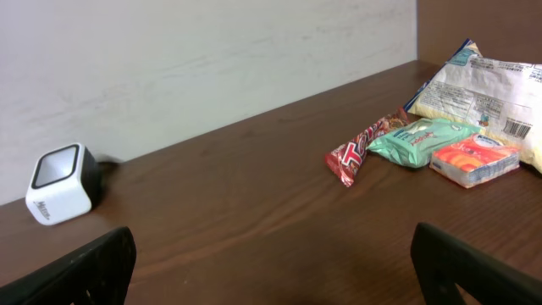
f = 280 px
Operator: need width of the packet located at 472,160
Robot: about 7.5 centimeters
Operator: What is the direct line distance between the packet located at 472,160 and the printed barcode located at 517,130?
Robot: about 6.1 centimeters
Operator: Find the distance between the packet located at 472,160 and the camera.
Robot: about 29.9 centimeters
